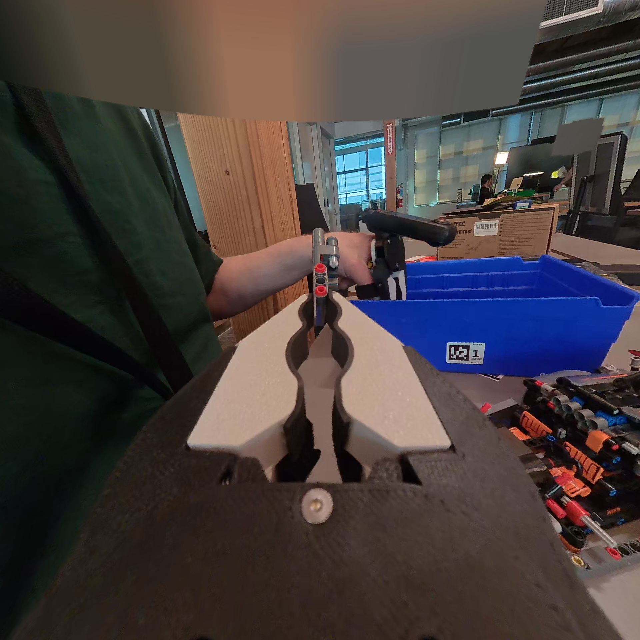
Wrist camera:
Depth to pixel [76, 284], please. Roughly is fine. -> 17 centimeters.
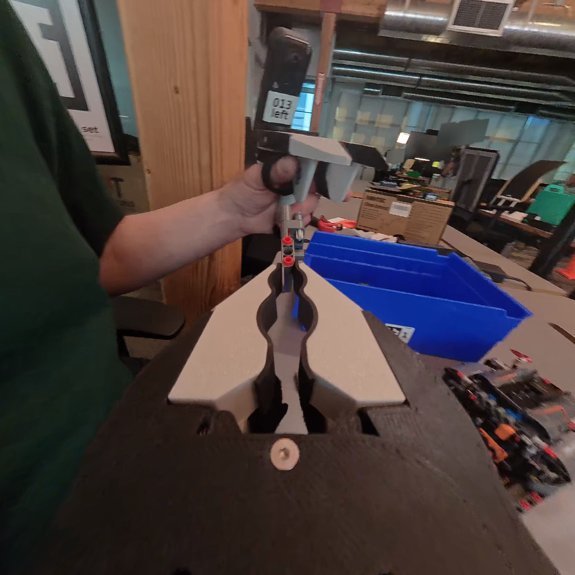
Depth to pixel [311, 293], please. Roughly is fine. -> 11 centimeters.
